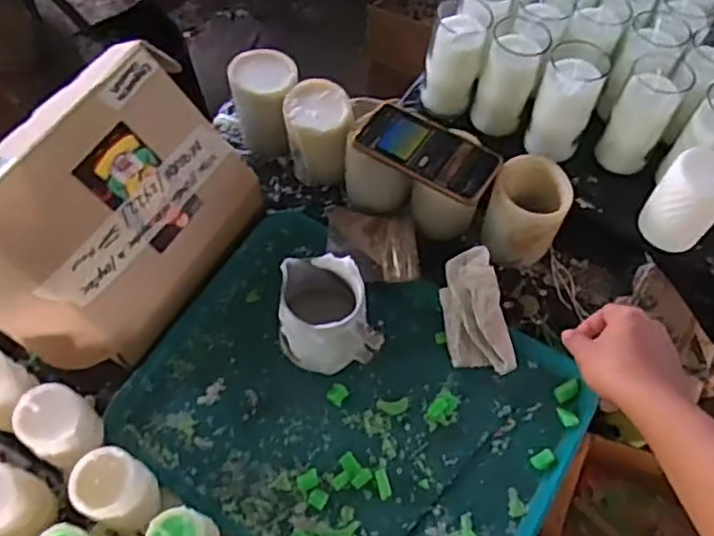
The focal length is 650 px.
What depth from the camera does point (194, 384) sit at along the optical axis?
0.723 meters

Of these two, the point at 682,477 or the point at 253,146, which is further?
the point at 253,146

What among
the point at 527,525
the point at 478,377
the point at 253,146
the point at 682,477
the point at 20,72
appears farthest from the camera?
the point at 20,72

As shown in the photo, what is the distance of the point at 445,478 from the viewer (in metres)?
0.669

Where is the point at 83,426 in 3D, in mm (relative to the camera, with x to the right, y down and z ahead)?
(-258, 150, 612)

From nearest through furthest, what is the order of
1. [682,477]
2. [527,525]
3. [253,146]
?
[682,477]
[527,525]
[253,146]

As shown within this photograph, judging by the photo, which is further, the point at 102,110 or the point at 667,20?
the point at 667,20

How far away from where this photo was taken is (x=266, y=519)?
0.654 meters

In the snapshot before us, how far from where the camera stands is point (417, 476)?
669mm

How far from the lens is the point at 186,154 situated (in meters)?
0.709

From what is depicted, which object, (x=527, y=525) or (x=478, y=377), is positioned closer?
(x=527, y=525)

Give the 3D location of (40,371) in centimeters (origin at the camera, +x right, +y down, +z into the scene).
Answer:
(-34.6, 11.3, 70.8)

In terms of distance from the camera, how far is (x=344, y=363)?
2.279 feet

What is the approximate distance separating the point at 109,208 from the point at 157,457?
0.264 metres

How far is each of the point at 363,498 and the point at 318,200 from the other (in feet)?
1.218

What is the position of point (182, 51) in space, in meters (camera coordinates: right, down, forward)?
(-0.397, -0.492, 1.471)

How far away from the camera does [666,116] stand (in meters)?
0.725

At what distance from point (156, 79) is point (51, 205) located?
0.172m

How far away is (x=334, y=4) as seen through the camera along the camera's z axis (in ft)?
5.371

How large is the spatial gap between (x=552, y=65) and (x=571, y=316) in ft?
0.929

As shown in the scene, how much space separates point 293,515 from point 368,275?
0.879 ft

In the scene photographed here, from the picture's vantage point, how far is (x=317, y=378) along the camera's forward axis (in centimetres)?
71.3

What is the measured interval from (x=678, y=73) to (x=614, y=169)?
0.415 ft
